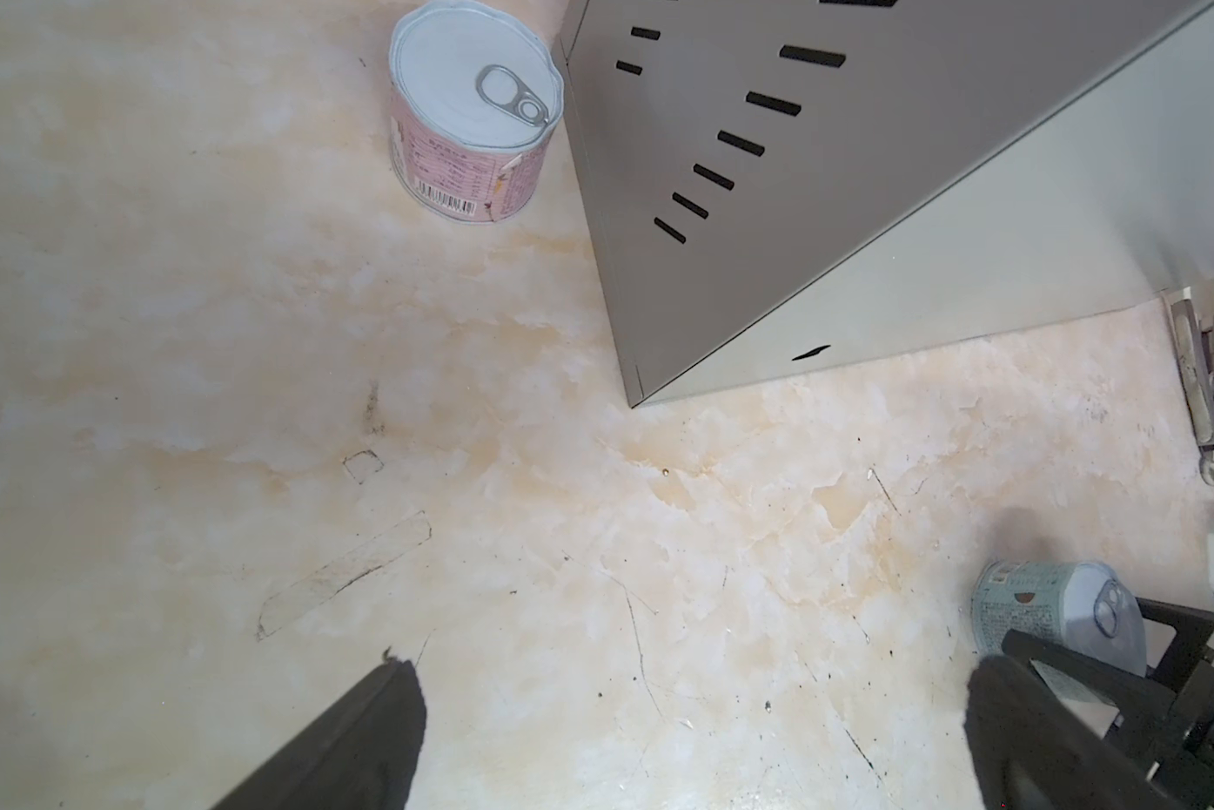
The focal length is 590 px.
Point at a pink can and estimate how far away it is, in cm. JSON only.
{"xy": [473, 74], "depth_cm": 26.1}
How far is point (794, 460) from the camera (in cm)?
35.4
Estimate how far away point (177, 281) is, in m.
0.243
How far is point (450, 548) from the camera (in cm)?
26.1
